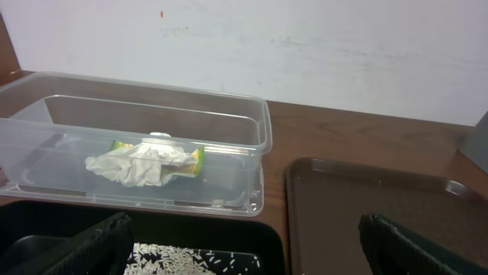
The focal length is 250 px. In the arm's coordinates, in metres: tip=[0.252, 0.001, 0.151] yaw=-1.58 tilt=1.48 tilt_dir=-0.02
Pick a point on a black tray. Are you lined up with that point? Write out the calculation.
Black tray: pixel (38, 222)
Going straight down, the gripper lands: below the image
Gap right in the image ≈ -0.187 m
Gap up in the image ≈ 0.098 m
Image right, in the arm's axes = (cos(yaw), sin(yaw)) = (cos(-1.58), sin(-1.58)) = (-0.009, -1.000)
Image up, in the arm's axes = (-sin(yaw), cos(yaw)) = (1.000, -0.009)
Move = gap right * image right + gap up * image up = -0.187 * (-0.009, -1.000) + 0.098 * (1.000, -0.009) = (0.100, 0.186) m
Goal = tip + move = (0.252, 0.001) + (0.100, 0.186) = (0.352, 0.187) m
Distance to move = sqrt(0.100^2 + 0.186^2) = 0.211 m
Lined up (within 0.02 m)? 0.211 >= 0.02, so no
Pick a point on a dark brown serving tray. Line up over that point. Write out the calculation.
Dark brown serving tray: pixel (338, 190)
Going straight down, the gripper lands: below the image
Gap right in the image ≈ 0.158 m
Gap up in the image ≈ 0.205 m
Image right, in the arm's axes = (cos(yaw), sin(yaw)) = (cos(-1.58), sin(-1.58)) = (-0.009, -1.000)
Image up, in the arm's axes = (-sin(yaw), cos(yaw)) = (1.000, -0.009)
Move = gap right * image right + gap up * image up = 0.158 * (-0.009, -1.000) + 0.205 * (1.000, -0.009) = (0.204, -0.160) m
Goal = tip + move = (0.252, 0.001) + (0.204, -0.160) = (0.456, -0.159) m
Distance to move = sqrt(0.204^2 + (-0.160)^2) = 0.259 m
Already lined up (within 0.02 m)? 0.259 >= 0.02, so no
